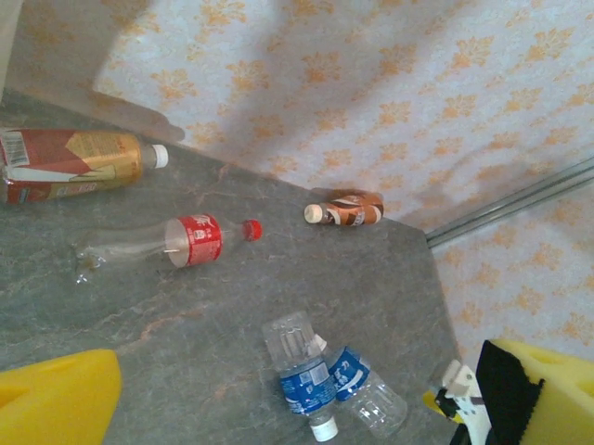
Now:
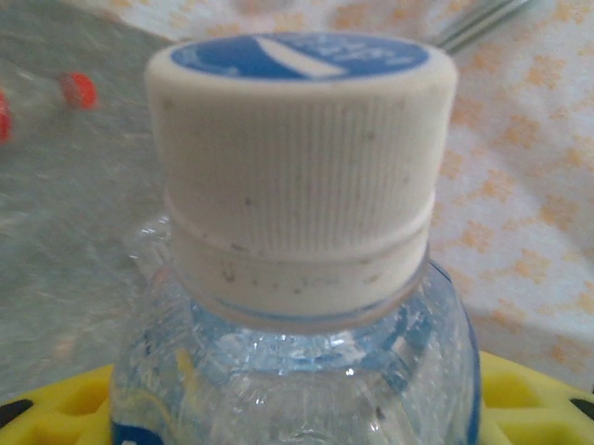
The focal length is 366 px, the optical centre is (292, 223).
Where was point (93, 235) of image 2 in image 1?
[244, 321]
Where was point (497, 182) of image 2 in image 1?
[578, 324]
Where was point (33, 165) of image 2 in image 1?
[220, 273]
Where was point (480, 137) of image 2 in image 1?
[560, 280]
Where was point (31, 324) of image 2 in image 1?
[205, 373]
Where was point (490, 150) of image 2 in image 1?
[571, 294]
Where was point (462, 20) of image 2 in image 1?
[542, 181]
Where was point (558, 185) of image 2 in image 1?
out of view
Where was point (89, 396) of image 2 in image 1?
on the gripper
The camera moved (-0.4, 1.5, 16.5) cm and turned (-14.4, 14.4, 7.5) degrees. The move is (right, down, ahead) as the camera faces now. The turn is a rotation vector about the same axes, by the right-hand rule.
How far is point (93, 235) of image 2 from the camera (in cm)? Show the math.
In image 1: (244, 321)
Lens distortion: small
Corrected for the turn = (244, 321) rotated by (14.4, -14.4, -7.5) degrees = (157, 241)
Disparity in x = 157 - 93 = 64 px
Pixels from centre = 157 - 292 = -135 px
Depth = (focal length * move right - pixels from centre * move ahead) / disparity = (366 * (-0.4) - (-135) * 16.5) / 64 = (-146.4 - (-2227.5)) / 64 = 2081.1 / 64 = 32.5 cm
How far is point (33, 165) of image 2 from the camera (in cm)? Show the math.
In image 1: (220, 273)
Lens distortion: small
Corrected for the turn = (220, 273) rotated by (14.4, -14.4, -7.5) degrees = (120, 197)
Disparity in x = 120 - 33 = 87 px
Pixels from centre = 120 - 292 = -172 px
Depth = (focal length * move right - pixels from centre * move ahead) / disparity = (366 * (-0.4) - (-172) * 16.5) / 87 = (-146.4 - (-2838)) / 87 = 2691.6 / 87 = 30.9 cm
